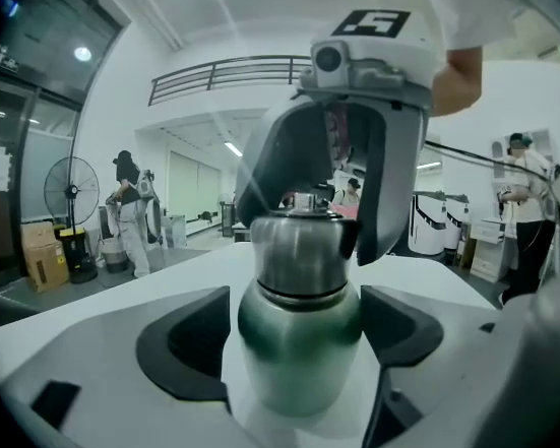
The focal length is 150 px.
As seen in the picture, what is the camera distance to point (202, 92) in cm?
213.5

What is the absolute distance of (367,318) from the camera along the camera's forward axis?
7.4 cm

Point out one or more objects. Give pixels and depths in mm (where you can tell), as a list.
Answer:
- steel lid (297,253): 63 mm
- standing fan (71,196)

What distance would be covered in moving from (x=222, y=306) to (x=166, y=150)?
484.1cm

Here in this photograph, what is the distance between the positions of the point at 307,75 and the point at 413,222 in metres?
2.337

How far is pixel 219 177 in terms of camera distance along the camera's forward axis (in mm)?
5123

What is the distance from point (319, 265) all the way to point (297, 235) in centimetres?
1.6

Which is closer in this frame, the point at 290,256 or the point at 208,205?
the point at 290,256

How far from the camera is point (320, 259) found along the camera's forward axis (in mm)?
62

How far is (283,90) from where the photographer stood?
6.646 feet

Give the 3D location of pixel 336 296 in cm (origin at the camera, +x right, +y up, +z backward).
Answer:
(2.7, -3.6, -6.8)

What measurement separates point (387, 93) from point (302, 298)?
0.119 m

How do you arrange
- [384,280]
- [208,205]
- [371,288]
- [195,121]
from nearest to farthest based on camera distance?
1. [371,288]
2. [384,280]
3. [195,121]
4. [208,205]

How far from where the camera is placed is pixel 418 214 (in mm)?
1574

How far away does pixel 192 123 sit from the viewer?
258.7cm

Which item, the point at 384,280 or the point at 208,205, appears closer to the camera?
the point at 384,280

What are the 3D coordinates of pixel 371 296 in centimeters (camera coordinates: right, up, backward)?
(5.1, -4.2, -7.4)

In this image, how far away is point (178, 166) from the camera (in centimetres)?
389.8
